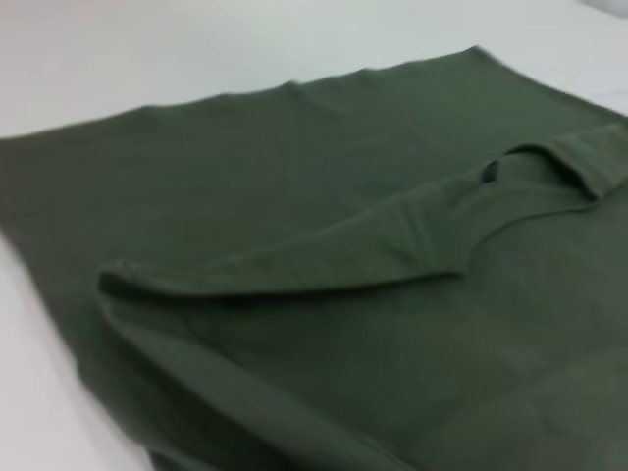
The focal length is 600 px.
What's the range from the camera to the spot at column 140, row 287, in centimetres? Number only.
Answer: 30.6
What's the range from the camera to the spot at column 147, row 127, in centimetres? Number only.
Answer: 45.7
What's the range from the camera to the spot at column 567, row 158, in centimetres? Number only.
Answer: 46.1
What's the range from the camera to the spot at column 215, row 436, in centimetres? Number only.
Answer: 25.0
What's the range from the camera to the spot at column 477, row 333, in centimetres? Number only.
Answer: 30.9
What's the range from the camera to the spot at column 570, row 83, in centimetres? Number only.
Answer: 61.4
